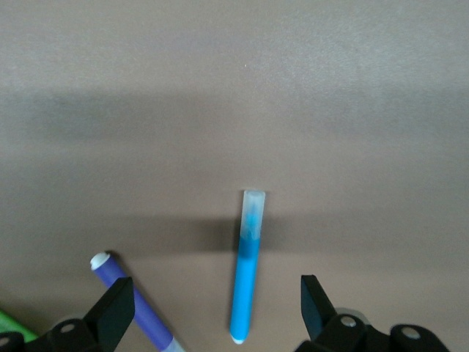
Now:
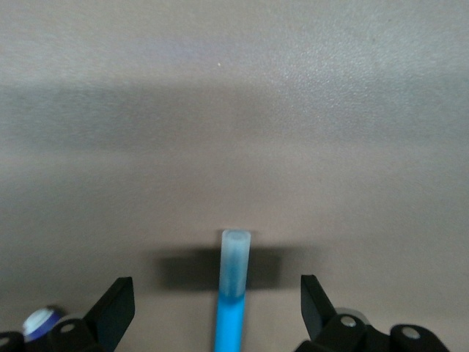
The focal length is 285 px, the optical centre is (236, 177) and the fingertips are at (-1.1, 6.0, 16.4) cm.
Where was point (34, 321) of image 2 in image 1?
[97, 261]
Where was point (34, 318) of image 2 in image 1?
[96, 259]
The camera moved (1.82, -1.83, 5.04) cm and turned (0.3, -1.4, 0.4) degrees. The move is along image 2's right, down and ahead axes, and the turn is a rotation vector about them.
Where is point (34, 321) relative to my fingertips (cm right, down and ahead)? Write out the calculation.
Same point in image 1: (97, 261)
Lens distortion: small
Corrected for the turn = (97, 261) rotated by (-0.3, 1.4, -0.4) degrees = (106, 263)
Shift in x = 106 - 34 = 72 px
Pixels from centre = 106 - 236 = -130 px
Depth = (focal length × move right - pixels from centre × move ahead) / shift = (285 × 1.82 - (-130) × 5.04) / 72 = (518.7 - (-655.2)) / 72 = 1173.9 / 72 = 16.3 cm
Right of the camera ≈ -11.7 cm
Down from the camera ≈ 8.4 cm
Offset = (right, down, depth) - fingertips = (-11.7, 8.4, 16.3) - (-1.1, 6.0, 16.4) = (-10.6, 2.4, -0.1) cm
Between the fingers? no
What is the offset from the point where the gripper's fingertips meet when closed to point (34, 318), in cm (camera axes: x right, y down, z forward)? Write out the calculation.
Same point in image 1: (96, 259)
Lens distortion: small
Corrected for the turn = (96, 259) rotated by (-0.3, 1.4, -0.4) degrees = (105, 261)
Shift in x = 105 - 34 = 71 px
Pixels from centre = 105 - 236 = -131 px
Depth = (focal length × move right - pixels from centre × move ahead) / shift = (285 × 1.82 - (-131) × 5.04) / 71 = (518.7 - (-660.24)) / 71 = 1178.94 / 71 = 16.6 cm
Right of the camera ≈ -11.9 cm
Down from the camera ≈ 8.4 cm
Offset = (right, down, depth) - fingertips = (-11.9, 8.4, 16.6) - (-1.1, 6.0, 16.4) = (-10.8, 2.4, 0.2) cm
Between the fingers? no
